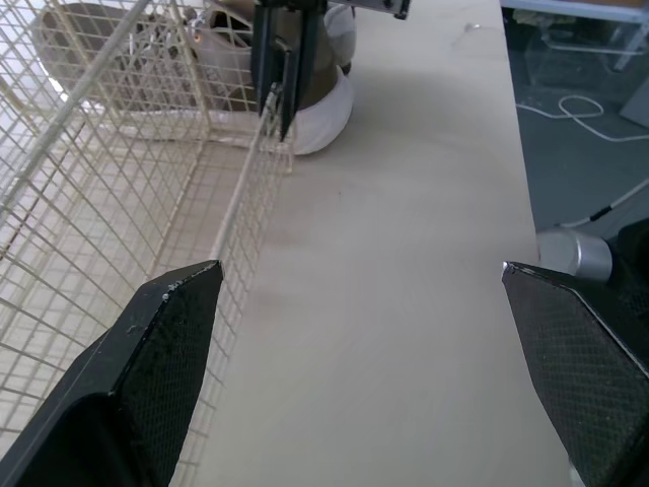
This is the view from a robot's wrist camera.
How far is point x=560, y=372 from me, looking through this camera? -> 3.0 inches or so.
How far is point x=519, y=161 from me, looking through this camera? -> 13.2 inches or so.
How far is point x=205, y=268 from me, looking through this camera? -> 3.4 inches or so.
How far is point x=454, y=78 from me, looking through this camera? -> 15.4 inches or so.
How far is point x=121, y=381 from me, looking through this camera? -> 2.2 inches or so.
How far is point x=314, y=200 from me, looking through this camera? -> 12.2 inches or so.
